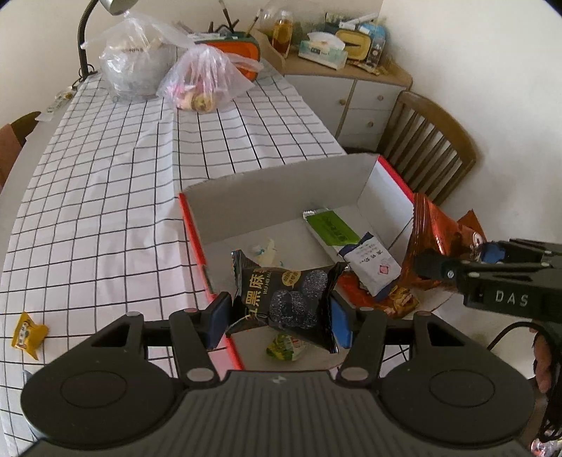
The camera sees the red-edged cardboard box seen at (191, 225) at a depth of 239 mm.
Between the spot at pixel (229, 59) and the spot at pixel (306, 161), the distance is 357 mm.
Seen from the camera, the small green-yellow sweet seen at (286, 347) lies at a depth of 269 mm.
Looking through the camera, the checked tablecloth seen at (105, 197) is about 366 mm away.
